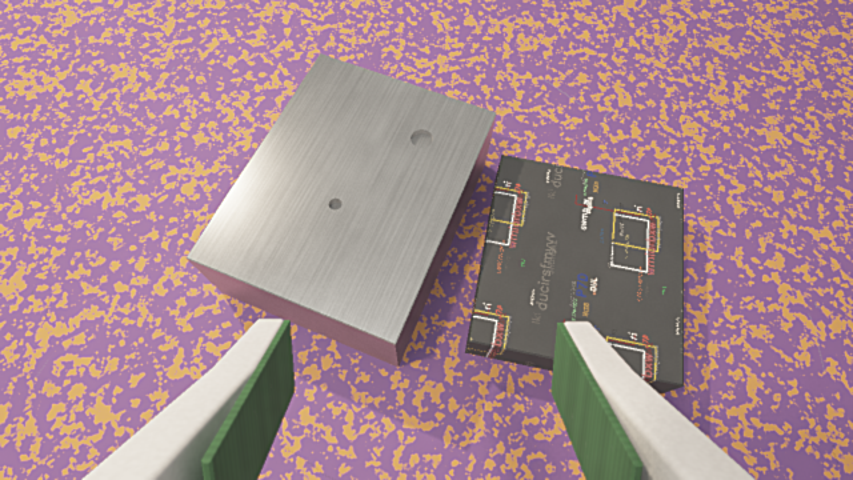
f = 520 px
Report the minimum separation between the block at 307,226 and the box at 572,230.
1cm.
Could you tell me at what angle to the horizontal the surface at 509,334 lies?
0°.
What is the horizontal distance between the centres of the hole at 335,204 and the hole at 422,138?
6cm.
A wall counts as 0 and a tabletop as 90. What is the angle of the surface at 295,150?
90°.
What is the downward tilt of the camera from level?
65°.
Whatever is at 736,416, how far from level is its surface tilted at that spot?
0°.
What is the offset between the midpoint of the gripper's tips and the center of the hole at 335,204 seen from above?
10cm.
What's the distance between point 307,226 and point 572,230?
13cm.
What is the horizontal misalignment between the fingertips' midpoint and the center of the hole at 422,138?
13cm.
